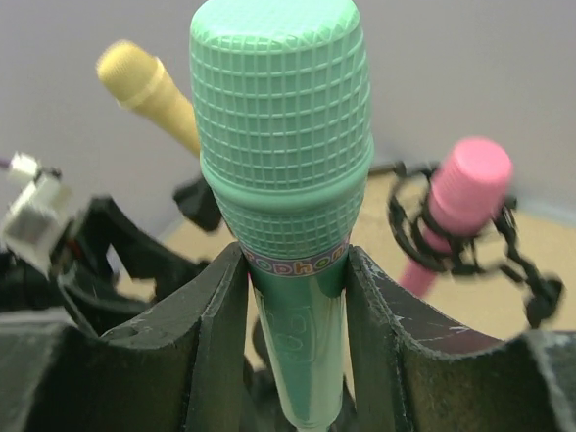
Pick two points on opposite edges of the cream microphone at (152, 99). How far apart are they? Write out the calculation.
Actual size ≈ 4.0 cm
Edges: (142, 116), (169, 75)
Apparent size = √((169 - 142)² + (116 - 75)²) = 49 px
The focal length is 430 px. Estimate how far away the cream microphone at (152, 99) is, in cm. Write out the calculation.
Distance from the camera = focal length × actual size / apparent size = 430 × 4.0 / 49 = 35.1 cm
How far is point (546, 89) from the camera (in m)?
0.61
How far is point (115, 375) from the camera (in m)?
0.04
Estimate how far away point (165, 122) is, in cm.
36.4
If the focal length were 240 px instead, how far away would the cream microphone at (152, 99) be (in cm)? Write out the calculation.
Distance from the camera = focal length × actual size / apparent size = 240 × 4.0 / 49 = 19.6 cm
